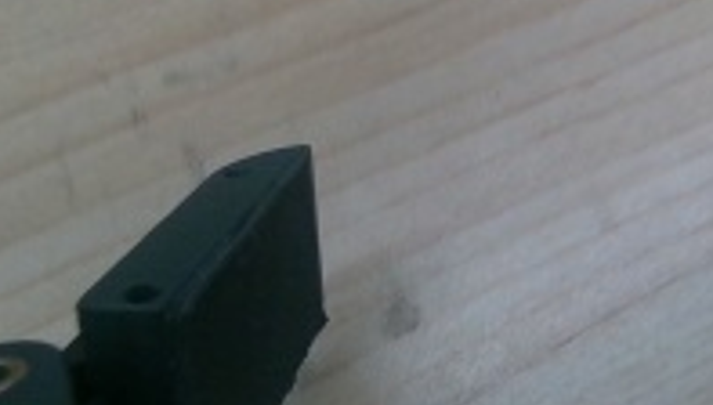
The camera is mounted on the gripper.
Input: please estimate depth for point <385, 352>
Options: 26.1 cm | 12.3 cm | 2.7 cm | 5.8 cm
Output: 12.3 cm
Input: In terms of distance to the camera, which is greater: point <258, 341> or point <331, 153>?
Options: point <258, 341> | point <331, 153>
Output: point <331, 153>
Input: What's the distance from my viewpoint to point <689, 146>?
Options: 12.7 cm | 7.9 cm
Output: 12.7 cm
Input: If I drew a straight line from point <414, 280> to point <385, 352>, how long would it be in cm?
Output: 1.2 cm
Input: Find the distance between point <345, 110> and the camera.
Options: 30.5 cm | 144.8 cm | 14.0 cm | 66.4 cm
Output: 14.0 cm
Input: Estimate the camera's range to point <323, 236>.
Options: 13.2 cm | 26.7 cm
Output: 13.2 cm
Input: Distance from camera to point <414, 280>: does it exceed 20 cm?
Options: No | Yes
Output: No
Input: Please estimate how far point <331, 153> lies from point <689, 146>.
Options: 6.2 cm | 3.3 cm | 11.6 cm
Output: 6.2 cm
